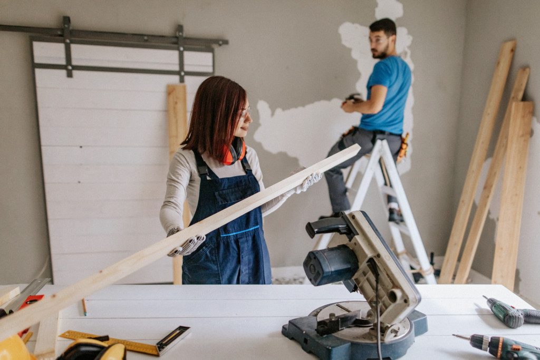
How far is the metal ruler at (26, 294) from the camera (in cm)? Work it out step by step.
Edge pixels: (5, 311), (48, 278)
Real size ~ 16.9 cm
Size in the image = sqrt((48 - 5)**2 + (311 - 278)**2) = 54 px
Focal length ~ 370 px
Distance = focal length * real size / size in the image = 370 * 16.9 / 54 = 115.8 cm
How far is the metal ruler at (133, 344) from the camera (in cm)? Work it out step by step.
Edge pixels: (59, 336), (188, 332)
Real size ~ 35.0 cm
Size in the image = sqrt((188 - 59)**2 + (336 - 332)**2) = 129 px
Distance = focal length * real size / size in the image = 370 * 35.0 / 129 = 100.4 cm
